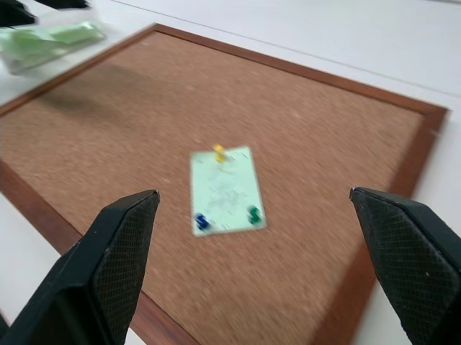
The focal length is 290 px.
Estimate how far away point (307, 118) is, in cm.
26.1
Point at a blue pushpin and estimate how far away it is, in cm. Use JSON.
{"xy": [202, 224], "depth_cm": 19.6}
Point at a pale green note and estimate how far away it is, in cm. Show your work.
Position in the image: (225, 188)
Endpoints: (191, 194), (258, 187)
Size in pixels = sqrt((258 - 191)^2 + (194 - 187)^2) = 67 px
Physical size ≈ 5.1 cm
Distance from the camera = focal length * physical size / size in pixels = 290 * 5.1 / 67 = 22.1 cm
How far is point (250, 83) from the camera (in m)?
0.304
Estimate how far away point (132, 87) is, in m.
0.316
